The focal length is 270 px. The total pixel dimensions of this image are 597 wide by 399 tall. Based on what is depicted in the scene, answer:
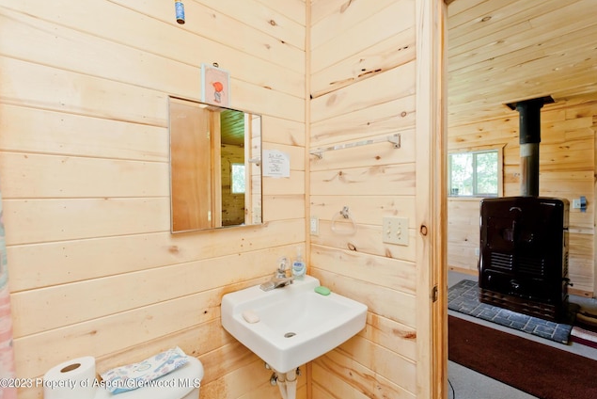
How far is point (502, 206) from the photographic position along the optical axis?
10.1ft

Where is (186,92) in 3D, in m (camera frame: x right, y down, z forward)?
(-0.46, -0.44, 1.12)

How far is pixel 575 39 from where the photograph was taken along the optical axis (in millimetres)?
1986

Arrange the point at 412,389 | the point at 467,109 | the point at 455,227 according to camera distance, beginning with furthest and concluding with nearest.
1. the point at 455,227
2. the point at 467,109
3. the point at 412,389

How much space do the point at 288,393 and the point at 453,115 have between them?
437 centimetres

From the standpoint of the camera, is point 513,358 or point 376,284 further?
point 513,358

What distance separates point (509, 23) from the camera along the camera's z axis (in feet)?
5.91

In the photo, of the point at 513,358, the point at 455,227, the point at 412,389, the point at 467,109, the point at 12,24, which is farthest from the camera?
the point at 455,227

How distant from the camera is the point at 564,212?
9.10 feet

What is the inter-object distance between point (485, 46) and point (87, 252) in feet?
9.24

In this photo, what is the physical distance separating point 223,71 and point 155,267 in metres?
0.88

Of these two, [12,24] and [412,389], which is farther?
[412,389]

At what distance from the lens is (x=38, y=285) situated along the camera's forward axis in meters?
0.84

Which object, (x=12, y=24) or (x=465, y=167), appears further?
(x=465, y=167)

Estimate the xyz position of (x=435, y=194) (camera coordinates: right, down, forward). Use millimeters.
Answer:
(542, -20, 1069)

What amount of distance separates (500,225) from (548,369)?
1.47m

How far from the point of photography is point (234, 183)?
51.1 inches

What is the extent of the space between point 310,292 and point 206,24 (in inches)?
52.7

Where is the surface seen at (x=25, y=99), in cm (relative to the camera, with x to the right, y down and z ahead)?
(-82, -30, 82)

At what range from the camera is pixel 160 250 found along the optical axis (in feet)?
3.49

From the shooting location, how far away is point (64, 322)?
87cm

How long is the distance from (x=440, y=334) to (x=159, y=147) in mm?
1339

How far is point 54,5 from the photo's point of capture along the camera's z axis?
86 centimetres
